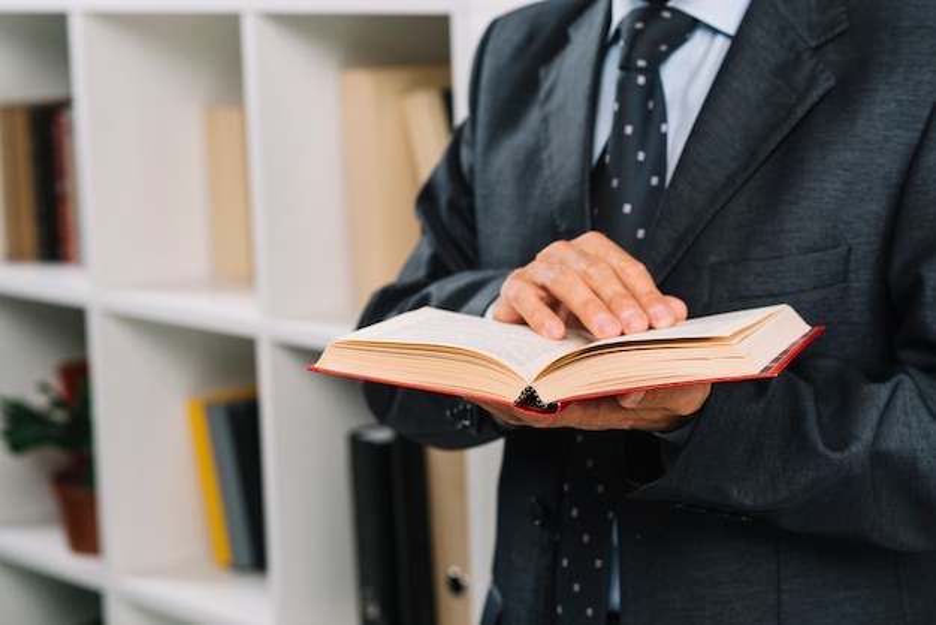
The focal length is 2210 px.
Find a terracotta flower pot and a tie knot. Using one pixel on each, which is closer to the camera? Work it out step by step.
Terracotta flower pot: at (77, 513), depth: about 263.2 cm
Tie knot: at (652, 36), depth: about 166.7 cm
Comparison: 166.7 < 263.2
Answer: tie knot
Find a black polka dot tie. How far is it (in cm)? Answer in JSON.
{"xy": [630, 231], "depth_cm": 166.6}
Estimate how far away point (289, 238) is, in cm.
222.6
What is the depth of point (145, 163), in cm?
248.8
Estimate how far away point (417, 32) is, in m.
2.268
